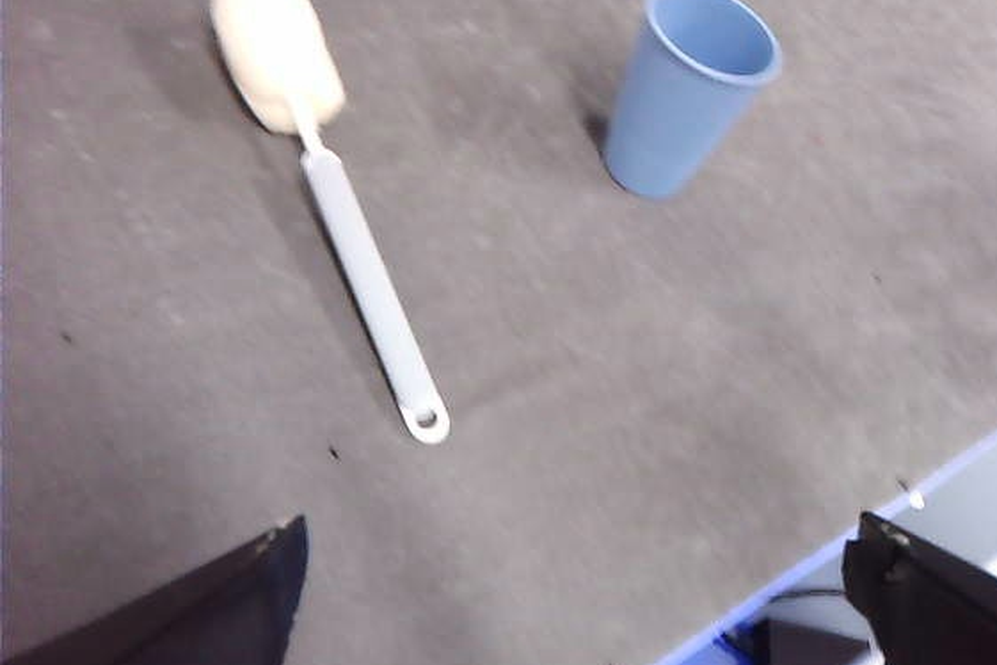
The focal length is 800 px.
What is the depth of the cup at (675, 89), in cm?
46.2
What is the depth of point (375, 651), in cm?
32.5
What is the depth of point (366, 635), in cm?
32.7
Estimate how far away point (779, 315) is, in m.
0.512
